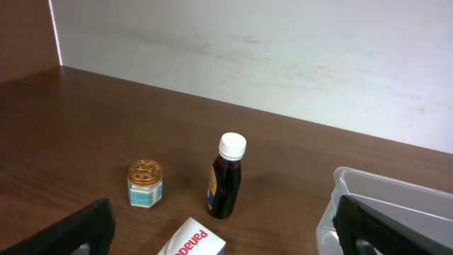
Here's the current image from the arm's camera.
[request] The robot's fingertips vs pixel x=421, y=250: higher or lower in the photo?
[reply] In the photo, the robot's fingertips appear higher than pixel x=421, y=250.
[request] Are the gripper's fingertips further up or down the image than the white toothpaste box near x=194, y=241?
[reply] The gripper's fingertips are further up in the image.
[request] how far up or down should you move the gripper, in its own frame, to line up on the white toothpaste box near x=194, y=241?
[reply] Roughly 13.4 cm down.
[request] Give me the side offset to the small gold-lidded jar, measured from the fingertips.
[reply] Best guess: 9.9 cm to the left.
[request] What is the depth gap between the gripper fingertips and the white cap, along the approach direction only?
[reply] Roughly 15.5 cm ahead of the tips.
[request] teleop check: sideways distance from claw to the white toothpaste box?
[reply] Best guess: 3.3 cm to the left.
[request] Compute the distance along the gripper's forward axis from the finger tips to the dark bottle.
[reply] It's 14.5 cm.
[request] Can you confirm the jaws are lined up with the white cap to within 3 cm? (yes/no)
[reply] no
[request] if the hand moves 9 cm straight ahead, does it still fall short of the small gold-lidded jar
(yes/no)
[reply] yes
